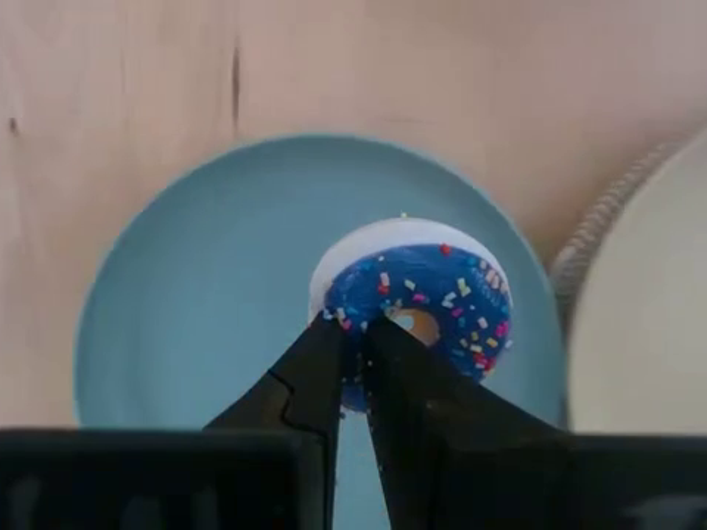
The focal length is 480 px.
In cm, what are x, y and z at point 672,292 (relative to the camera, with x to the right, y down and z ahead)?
(12.7, 1.1, 20.3)

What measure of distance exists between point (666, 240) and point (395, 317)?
144 mm

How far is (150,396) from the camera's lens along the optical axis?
0.182m

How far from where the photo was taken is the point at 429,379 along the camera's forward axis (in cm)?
7.6

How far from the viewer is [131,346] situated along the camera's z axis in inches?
6.97

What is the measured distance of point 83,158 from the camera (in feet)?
0.570

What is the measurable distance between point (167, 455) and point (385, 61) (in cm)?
18.0

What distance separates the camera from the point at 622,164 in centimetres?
20.2

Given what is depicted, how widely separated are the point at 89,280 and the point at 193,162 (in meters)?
0.062

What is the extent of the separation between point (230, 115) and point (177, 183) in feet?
0.125

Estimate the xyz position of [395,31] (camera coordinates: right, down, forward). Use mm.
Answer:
(16, -89, 184)

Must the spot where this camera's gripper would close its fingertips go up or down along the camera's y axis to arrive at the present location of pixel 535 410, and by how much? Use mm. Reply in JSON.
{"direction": "down", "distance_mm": 38}

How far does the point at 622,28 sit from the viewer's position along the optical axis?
0.642 ft

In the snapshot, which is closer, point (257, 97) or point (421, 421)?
point (421, 421)

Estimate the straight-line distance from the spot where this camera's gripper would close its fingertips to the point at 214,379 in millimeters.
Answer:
98

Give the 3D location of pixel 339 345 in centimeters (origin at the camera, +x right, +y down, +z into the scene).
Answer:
(-0.3, 1.5, 9.1)

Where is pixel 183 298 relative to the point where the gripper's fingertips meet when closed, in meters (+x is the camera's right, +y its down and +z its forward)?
(-0.065, -0.006, 0.070)

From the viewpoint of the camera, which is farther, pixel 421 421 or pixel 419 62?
pixel 419 62

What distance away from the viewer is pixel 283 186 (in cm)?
17.7

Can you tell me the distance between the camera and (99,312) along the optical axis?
0.168 metres

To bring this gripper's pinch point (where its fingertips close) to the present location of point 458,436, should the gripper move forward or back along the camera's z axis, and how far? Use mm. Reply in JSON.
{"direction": "back", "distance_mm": 49}

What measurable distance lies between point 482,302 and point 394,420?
0.041 meters

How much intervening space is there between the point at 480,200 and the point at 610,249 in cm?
4.7

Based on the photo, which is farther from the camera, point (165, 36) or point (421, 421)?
point (165, 36)

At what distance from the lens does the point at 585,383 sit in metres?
0.185
